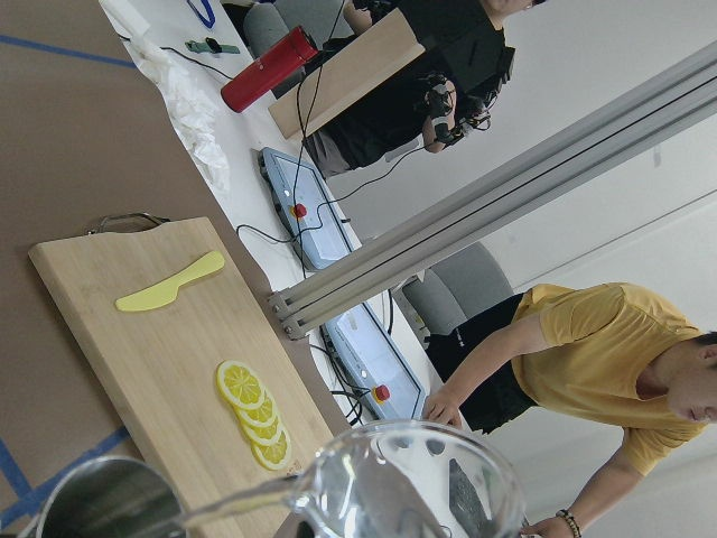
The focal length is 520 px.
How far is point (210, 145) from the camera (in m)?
0.931
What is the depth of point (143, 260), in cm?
51.6
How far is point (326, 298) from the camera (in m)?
0.655
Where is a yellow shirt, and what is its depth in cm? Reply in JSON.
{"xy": [606, 330], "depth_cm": 130.9}
